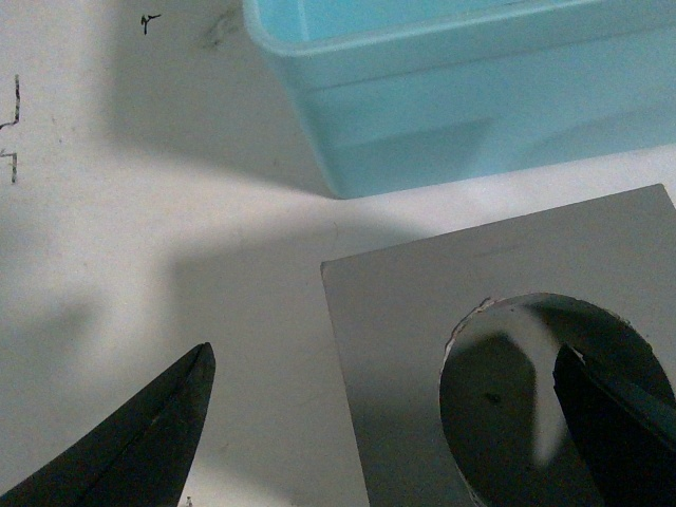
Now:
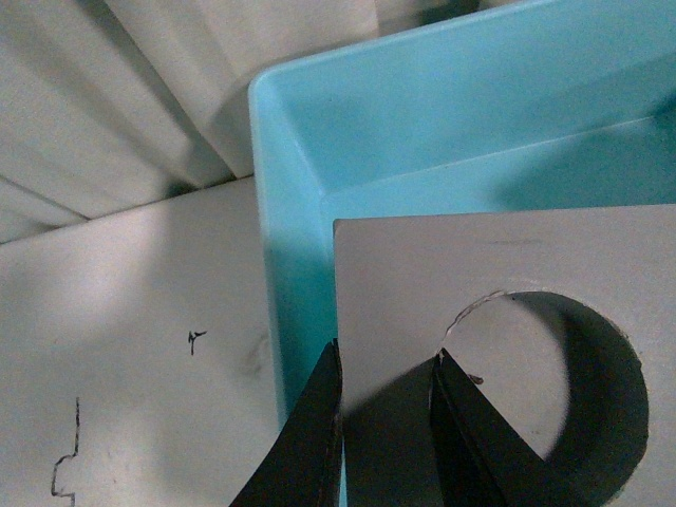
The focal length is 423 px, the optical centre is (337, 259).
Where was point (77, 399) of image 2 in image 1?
[16, 77]
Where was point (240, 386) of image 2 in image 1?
[196, 57]
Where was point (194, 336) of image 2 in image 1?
[148, 19]
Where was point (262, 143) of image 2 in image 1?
out of view
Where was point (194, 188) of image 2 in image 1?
out of view
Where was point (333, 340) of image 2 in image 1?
on the gripper
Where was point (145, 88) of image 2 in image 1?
out of view
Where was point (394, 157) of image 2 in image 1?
out of view
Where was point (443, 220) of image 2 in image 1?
moved
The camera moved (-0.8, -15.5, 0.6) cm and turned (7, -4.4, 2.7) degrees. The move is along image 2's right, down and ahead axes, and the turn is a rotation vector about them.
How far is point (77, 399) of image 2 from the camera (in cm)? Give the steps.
In image 1: (16, 77)
Lens distortion: small
Corrected for the turn = (16, 77) rotated by (-7, 4.4, -2.7) degrees = (70, 156)
Parallax in y = 156 − 399 = -243 px
Pixels from centre = 156 − 259 = -103 px
Depth = (focal length × move down − pixels from centre × move ahead) ÷ parallax = (423 × (-15.5) − (-103) × 0.6) ÷ (-243) = (-6556.5 − (-61.8)) ÷ (-243) = -6494.7 ÷ (-243) = 26.7 cm
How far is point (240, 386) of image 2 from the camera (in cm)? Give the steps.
In image 1: (196, 57)
Lens distortion: small
Corrected for the turn = (196, 57) rotated by (-7, 4.4, -2.7) degrees = (229, 126)
Parallax in y = 126 − 386 = -260 px
Pixels from centre = 126 − 259 = -133 px
Depth = (focal length × move down − pixels from centre × move ahead) ÷ parallax = (423 × (-15.5) − (-133) × 0.6) ÷ (-260) = (-6556.5 − (-79.8)) ÷ (-260) = -6476.7 ÷ (-260) = 24.9 cm
